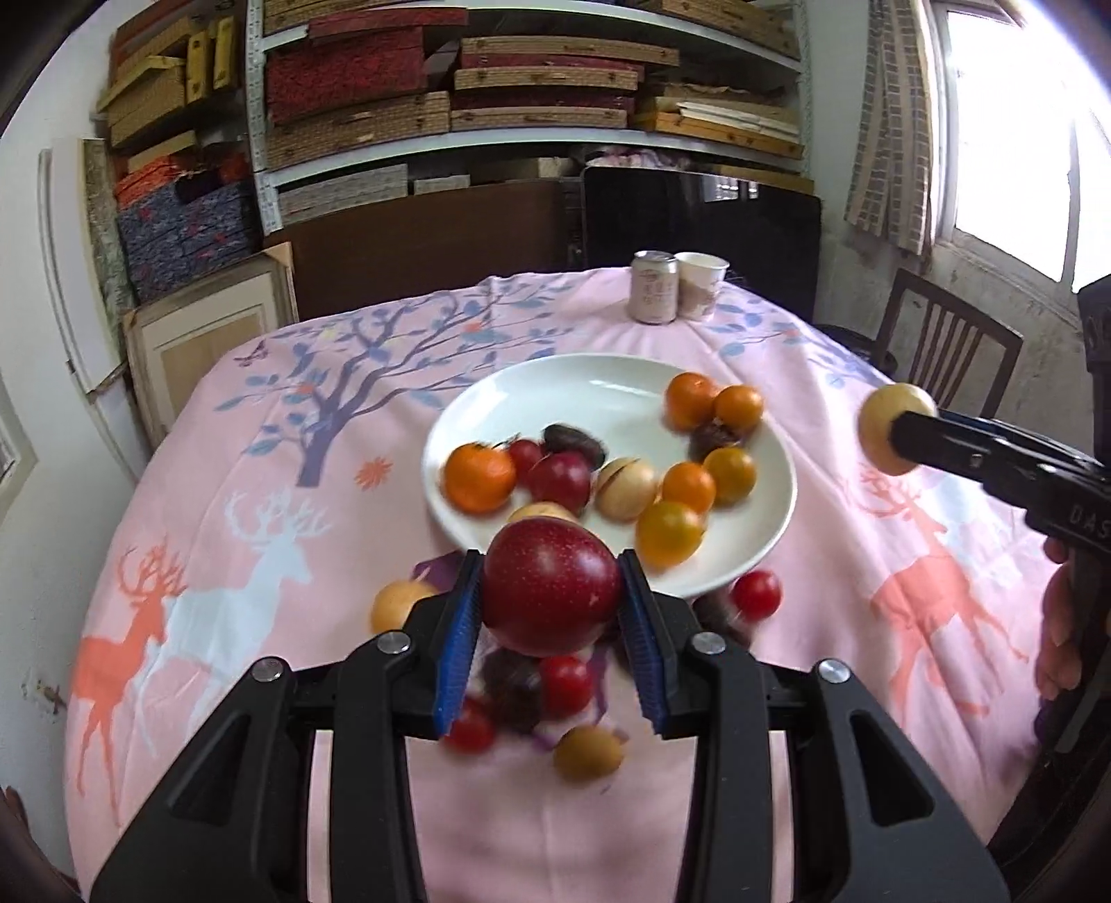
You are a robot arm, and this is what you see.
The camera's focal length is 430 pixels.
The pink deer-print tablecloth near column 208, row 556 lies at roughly 24.0 centimetres from the camera.
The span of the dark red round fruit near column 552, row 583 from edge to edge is 3.5 centimetres.
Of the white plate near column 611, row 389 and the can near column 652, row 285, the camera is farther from the can.
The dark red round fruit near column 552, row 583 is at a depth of 9.9 centimetres.
